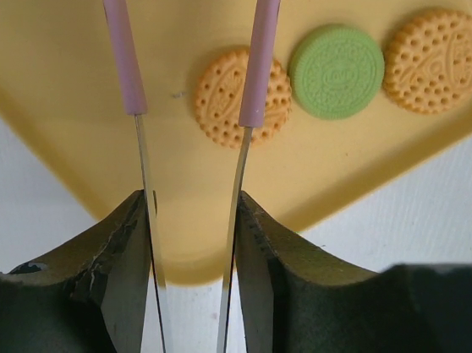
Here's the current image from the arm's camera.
check: width of the round green macaron < 6.8 cm?
A: Yes
B: No
A
i need the depth for the yellow-orange rectangular plastic tray
A: 8.4 cm
B: 33.5 cm
C: 16.8 cm
C
Estimate the camera's range to the round green macaron.
A: 29.6 cm
B: 17.4 cm
C: 85.7 cm
D: 50.4 cm
B
